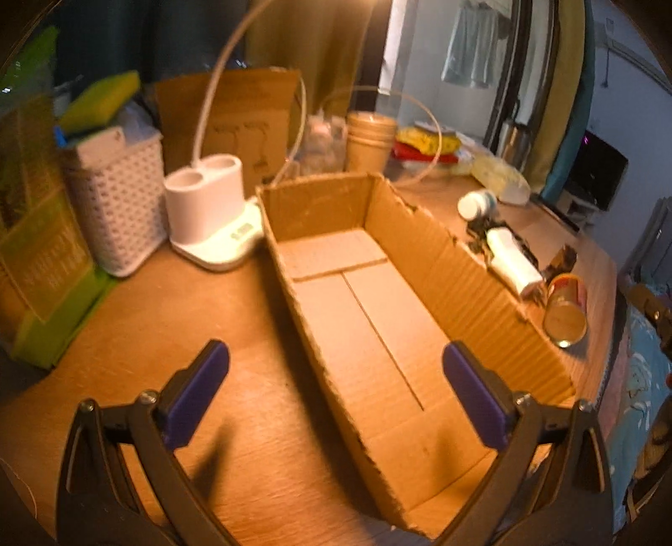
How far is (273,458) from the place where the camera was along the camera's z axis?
11.7 centimetres

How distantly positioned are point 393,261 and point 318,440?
17.5 cm

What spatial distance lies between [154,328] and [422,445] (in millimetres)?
213

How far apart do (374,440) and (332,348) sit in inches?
2.84

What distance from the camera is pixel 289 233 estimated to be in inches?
9.93

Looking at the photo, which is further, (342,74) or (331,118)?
(342,74)

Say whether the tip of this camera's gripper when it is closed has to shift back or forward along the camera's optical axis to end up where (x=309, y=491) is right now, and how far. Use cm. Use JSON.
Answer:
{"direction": "back", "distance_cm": 2.6}

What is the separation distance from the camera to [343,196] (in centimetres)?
25.0

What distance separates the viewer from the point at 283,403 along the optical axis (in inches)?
5.70

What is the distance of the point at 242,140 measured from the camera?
10.44 inches

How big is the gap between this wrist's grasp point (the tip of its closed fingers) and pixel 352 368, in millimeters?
51

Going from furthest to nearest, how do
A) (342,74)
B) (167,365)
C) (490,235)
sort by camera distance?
(342,74), (490,235), (167,365)

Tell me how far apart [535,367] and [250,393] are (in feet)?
0.61

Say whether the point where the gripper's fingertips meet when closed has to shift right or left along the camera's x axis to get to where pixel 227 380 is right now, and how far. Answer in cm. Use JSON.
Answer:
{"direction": "left", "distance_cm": 7.0}

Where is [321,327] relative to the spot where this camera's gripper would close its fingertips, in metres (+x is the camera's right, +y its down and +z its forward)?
(-0.008, 0.008, 0.061)

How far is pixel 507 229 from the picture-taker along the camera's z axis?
0.974 feet

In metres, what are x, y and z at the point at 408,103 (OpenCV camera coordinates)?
(0.719, -1.601, 2.001)

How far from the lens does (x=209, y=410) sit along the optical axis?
0.13 meters

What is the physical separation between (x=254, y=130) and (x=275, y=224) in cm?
13.1

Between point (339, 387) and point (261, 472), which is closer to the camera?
point (261, 472)

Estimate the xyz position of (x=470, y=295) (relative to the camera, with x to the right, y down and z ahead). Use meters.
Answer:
(0.101, 0.018, 0.170)

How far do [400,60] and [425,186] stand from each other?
2159 mm

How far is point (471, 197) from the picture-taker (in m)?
0.33

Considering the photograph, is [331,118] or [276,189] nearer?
[276,189]

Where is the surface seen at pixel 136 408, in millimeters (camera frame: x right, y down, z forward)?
(-62, 43, 55)

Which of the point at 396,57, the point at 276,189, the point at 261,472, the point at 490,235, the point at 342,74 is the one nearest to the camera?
the point at 261,472

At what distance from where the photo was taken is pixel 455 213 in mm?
361
